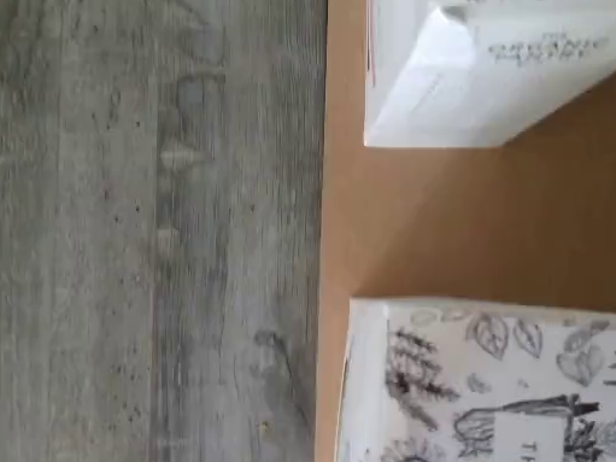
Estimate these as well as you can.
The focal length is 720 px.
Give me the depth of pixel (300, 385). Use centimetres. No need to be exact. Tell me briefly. Relative to the camera, pixel (300, 385) sits at a depth of 41 cm.
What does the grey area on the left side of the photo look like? Weathered grey wood planks
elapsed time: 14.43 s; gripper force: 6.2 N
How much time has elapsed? 14.43 s
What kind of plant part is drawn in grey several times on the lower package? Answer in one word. Leaves
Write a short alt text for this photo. Two white printed packages rest on a brown surface beside a grey wood-look surface.
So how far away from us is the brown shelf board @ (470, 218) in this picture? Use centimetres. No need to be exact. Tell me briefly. From where the picture was taken, the brown shelf board @ (470, 218) is about 34 cm away.
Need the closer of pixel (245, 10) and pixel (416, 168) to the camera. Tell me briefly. Of the two, pixel (245, 10) and pixel (416, 168), the one nearest the camera is pixel (416, 168).
